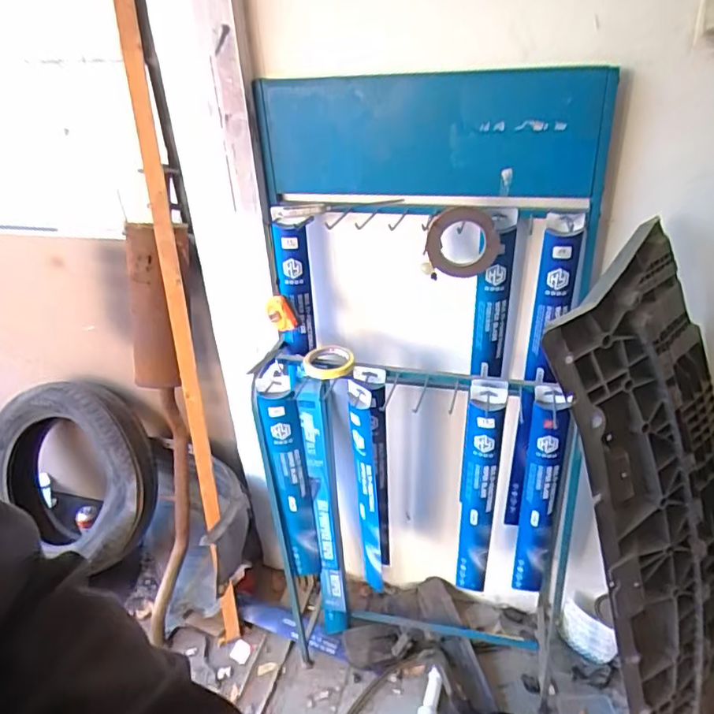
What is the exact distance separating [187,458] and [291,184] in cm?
84.9

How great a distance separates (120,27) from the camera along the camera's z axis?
101.9 cm

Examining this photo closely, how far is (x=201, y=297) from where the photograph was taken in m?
1.372

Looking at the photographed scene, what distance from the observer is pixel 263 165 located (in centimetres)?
103.4

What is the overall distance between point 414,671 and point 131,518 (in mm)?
860

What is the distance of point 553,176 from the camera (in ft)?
3.210

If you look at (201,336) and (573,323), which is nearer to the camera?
(573,323)

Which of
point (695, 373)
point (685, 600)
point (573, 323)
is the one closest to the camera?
point (573, 323)

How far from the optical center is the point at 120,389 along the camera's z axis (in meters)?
1.647

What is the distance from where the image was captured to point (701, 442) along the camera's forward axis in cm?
105.6

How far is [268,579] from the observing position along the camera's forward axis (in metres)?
1.701

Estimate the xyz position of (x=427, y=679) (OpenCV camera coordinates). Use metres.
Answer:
(0.171, 0.781, 1.400)

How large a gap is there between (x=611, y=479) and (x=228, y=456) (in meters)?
1.113

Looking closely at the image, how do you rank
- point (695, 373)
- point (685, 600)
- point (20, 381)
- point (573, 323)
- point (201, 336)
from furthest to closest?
point (20, 381)
point (201, 336)
point (685, 600)
point (695, 373)
point (573, 323)

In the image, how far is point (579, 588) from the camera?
56.29 inches

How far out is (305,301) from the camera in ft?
3.753

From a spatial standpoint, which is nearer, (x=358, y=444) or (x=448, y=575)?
(x=358, y=444)

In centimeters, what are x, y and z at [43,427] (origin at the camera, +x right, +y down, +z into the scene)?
(-95.1, 21.4, 175.5)

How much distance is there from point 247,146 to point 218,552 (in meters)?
0.865

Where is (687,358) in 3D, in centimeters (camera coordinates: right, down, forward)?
(57.4, 0.2, 100.4)

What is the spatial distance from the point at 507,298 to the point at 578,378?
0.241m

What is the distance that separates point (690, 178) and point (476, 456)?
23.23 inches

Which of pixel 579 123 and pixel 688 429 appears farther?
pixel 688 429
